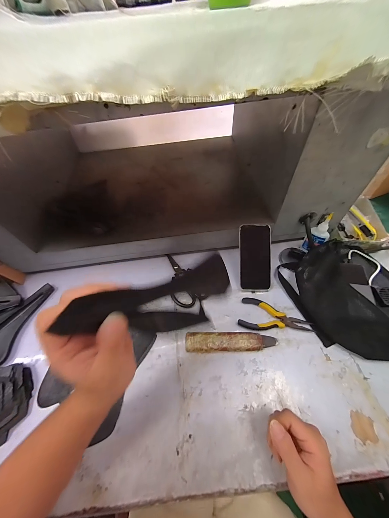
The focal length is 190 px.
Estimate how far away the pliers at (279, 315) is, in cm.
43.4
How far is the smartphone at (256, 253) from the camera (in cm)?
48.0
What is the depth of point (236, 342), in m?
0.406
